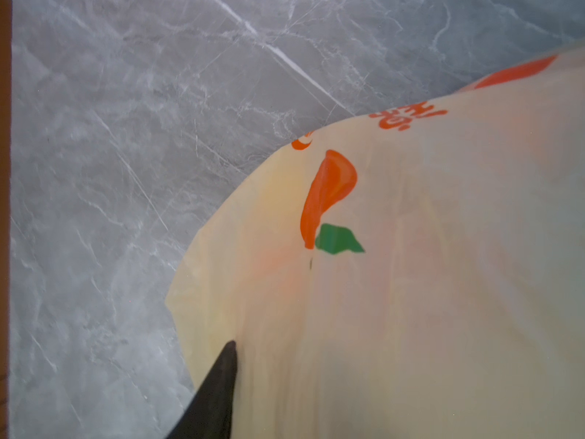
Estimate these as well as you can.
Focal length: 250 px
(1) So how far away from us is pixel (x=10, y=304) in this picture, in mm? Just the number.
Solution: 343
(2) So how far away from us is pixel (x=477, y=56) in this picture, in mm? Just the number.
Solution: 218
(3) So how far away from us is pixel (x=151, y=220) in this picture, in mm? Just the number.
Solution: 286
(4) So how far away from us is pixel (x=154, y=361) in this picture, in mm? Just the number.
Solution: 282
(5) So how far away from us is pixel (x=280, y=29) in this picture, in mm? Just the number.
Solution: 257
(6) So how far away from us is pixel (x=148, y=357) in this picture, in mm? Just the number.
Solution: 284
